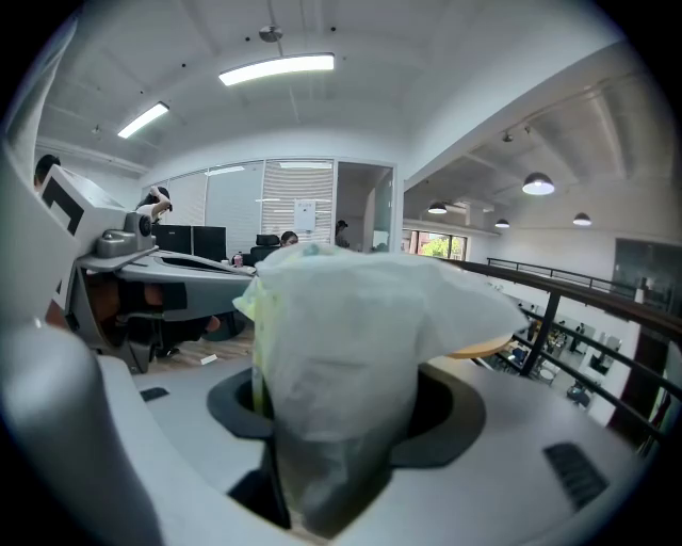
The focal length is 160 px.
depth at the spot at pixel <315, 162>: 1881 mm.
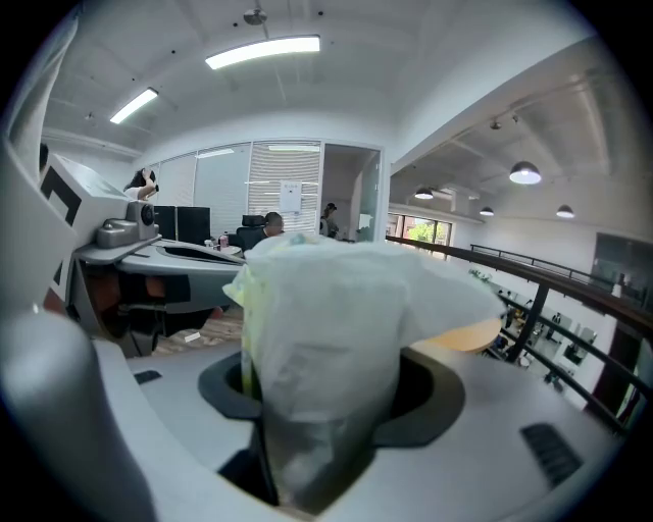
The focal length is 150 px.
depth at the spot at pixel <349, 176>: 3820 mm.
